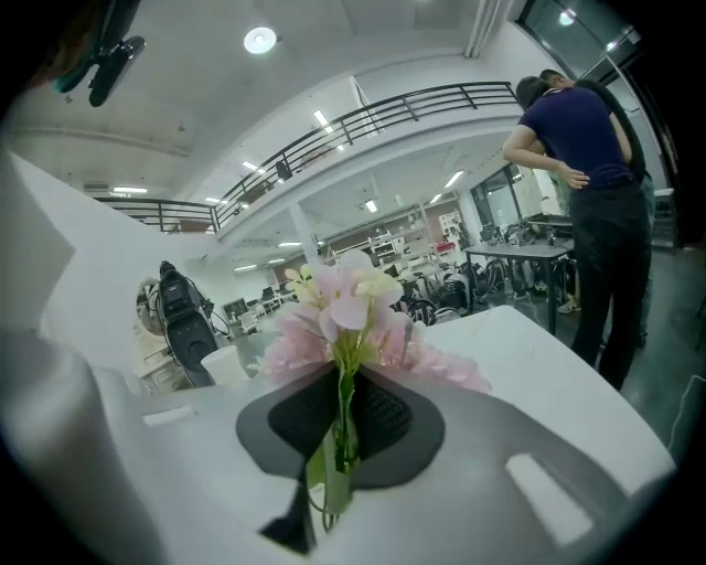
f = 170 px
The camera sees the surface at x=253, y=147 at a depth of 4149 millimeters.
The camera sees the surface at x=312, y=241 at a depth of 2872 millimeters.
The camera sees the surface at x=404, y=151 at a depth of 2210 millimeters.
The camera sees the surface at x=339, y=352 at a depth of 95 millimeters.
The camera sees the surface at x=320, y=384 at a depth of 85 millimeters.
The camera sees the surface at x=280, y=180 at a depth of 3242 millimeters.
